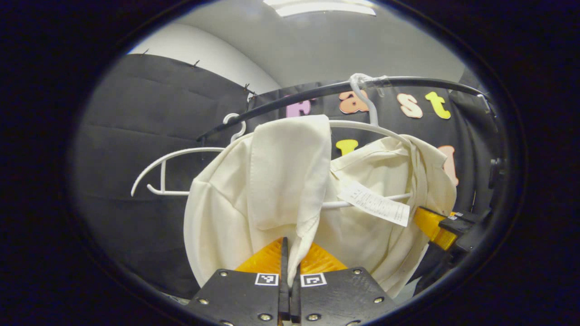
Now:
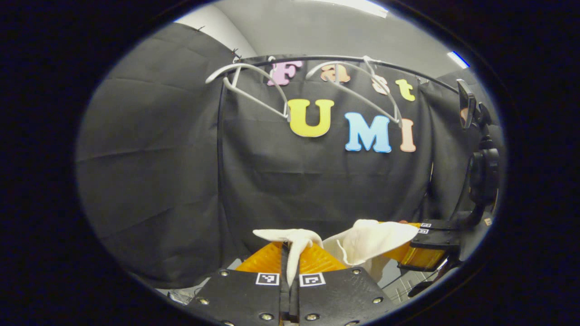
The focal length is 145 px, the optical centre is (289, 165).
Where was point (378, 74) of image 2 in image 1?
[403, 92]
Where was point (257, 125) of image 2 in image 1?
hidden
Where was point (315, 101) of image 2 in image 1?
[335, 143]
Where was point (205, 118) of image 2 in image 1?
hidden
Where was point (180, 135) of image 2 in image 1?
hidden
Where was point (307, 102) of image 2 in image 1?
hidden
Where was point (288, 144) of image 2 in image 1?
hidden
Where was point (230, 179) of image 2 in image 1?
hidden
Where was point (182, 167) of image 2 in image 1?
hidden
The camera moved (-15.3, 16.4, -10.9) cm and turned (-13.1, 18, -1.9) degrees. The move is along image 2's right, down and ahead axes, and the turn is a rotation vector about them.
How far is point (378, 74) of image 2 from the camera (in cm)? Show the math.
In image 1: (403, 92)
Lens distortion: too large to triangulate
Depth ~ 78.8 cm
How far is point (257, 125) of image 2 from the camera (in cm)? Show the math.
In image 1: hidden, so can't triangulate
Depth ~ 90.2 cm
